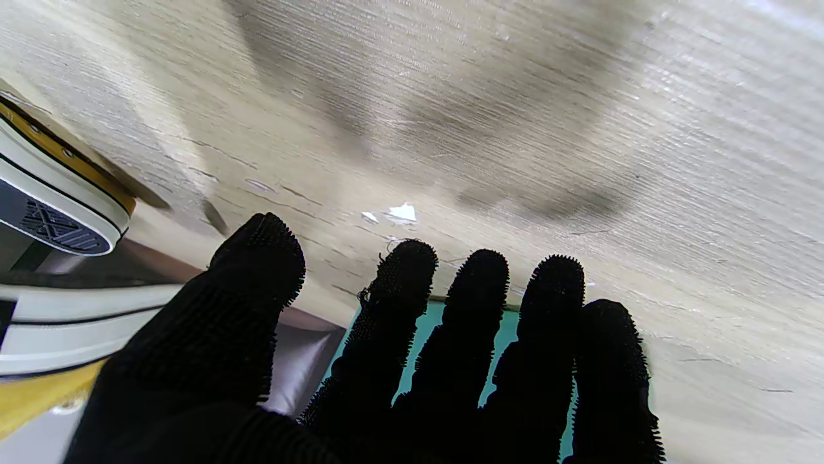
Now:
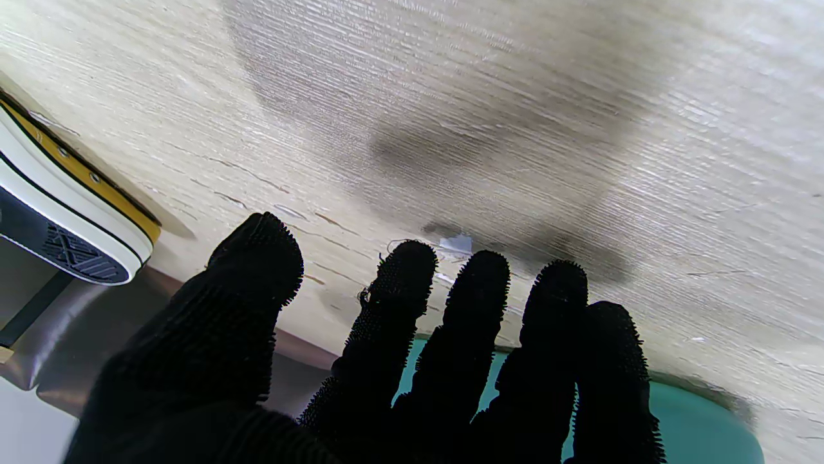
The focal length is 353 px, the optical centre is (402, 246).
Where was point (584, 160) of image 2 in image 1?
[485, 149]
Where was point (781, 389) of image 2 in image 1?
[657, 321]
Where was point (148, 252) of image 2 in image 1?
[126, 224]
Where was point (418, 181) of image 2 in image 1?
[366, 161]
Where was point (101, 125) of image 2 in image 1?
[74, 105]
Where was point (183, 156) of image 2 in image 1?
[157, 135]
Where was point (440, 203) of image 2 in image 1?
[385, 179]
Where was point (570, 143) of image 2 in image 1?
[472, 136]
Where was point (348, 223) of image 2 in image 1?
[313, 195]
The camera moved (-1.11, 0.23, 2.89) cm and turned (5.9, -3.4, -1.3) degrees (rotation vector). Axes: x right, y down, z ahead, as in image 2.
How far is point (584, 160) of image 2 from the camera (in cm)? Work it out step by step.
Match in image 1: (485, 149)
Lens distortion: small
Corrected for the turn = (485, 149) rotated by (-5.9, 3.4, 1.3) degrees = (507, 188)
Shift in x = 507 - 584 = -77 px
Pixels from centre = 507 - 402 = 105 px
Depth = (focal length · move right - pixels from centre · move ahead) / shift = (353 · (-1.11) - 105 · 2.89) / (-77) = (-391.83 - 303.45) / (-77) = -695.28 / (-77) = 9.0 cm
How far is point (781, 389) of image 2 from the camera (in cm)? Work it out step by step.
Match in image 1: (657, 321)
Lens distortion: too large to triangulate
Depth ≈ 13.5 cm
